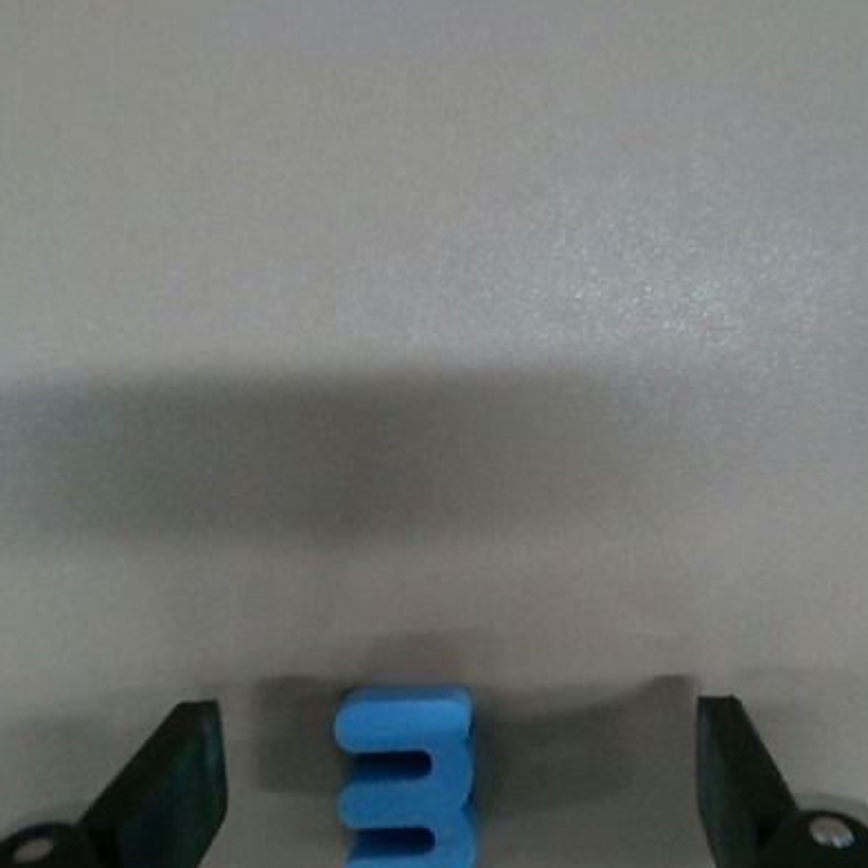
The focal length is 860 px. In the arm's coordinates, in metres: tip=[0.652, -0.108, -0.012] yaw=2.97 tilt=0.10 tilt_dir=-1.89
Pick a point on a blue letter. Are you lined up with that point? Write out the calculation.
Blue letter: pixel (405, 794)
Going straight down, the gripper lands at: (460, 718)
Gap right in the picture ≈ -0.009 m
Gap up in the picture ≈ -0.008 m
Picture right, in the arm's axes = (cos(yaw), sin(yaw)) = (cos(2.97), sin(2.97)) = (-0.985, 0.171)
Picture up, in the arm's axes = (-sin(yaw), cos(yaw)) = (-0.171, -0.985)
Move = gap right × picture right + gap up × picture up = -0.009 × (-0.985, 0.171) + (-0.008) × (-0.171, -0.985) = (0.010, 0.006) m
New position = tip + move = (0.652, -0.108) + (0.010, 0.006) = (0.662, -0.102) m
Distance to move = √(0.010² + 0.006²) = 0.012 m
Lined up (within 0.02 m)? 0.012 < 0.02, so yes
